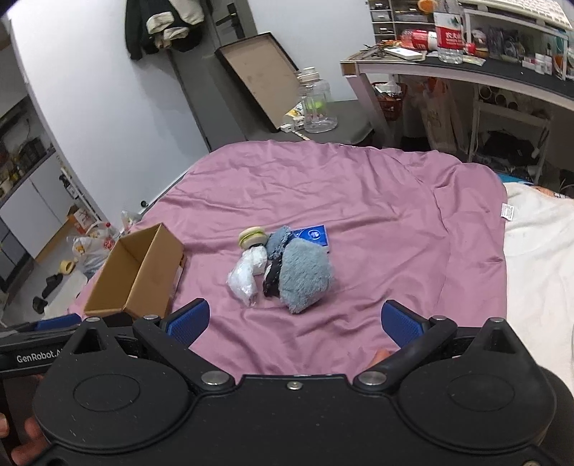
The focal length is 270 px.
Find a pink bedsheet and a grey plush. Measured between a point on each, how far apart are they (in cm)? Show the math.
Pink bedsheet: pixel (415, 225), depth ≈ 42.3 cm
Grey plush: pixel (305, 277), depth ≈ 33.4 cm
Difference across the image ≈ 20.4 cm
Depth difference = 42.3 - 33.4 = 8.9 cm
Distance = sqrt(difference across the image^2 + depth difference^2) = sqrt(20.4^2 + 8.9^2) = 22.3 cm
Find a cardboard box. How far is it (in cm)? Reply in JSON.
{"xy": [140, 274], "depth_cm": 37.6}
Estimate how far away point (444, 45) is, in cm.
39.0
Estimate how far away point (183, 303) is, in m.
0.43
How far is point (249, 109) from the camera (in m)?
0.91
